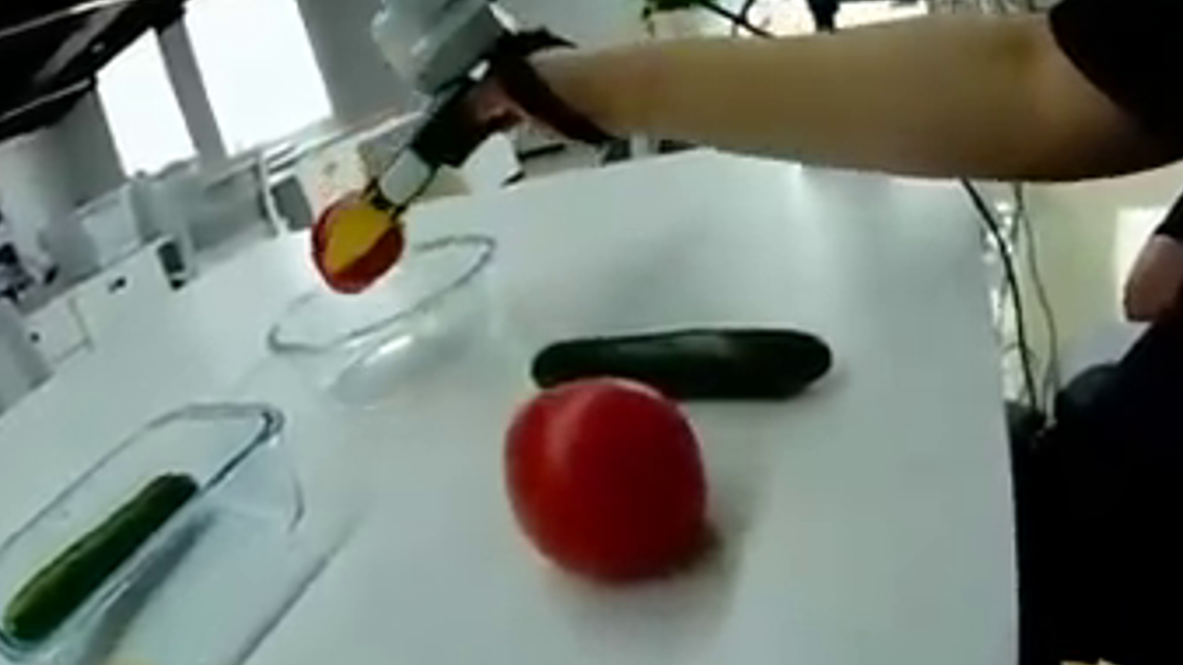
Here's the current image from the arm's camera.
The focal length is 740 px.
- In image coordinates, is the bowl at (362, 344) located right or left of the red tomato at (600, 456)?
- left
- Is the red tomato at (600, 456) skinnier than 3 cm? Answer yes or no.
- no
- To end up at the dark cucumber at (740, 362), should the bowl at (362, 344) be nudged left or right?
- right
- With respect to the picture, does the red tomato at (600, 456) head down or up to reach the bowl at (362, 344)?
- up
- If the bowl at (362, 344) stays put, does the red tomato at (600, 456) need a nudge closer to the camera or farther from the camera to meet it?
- farther
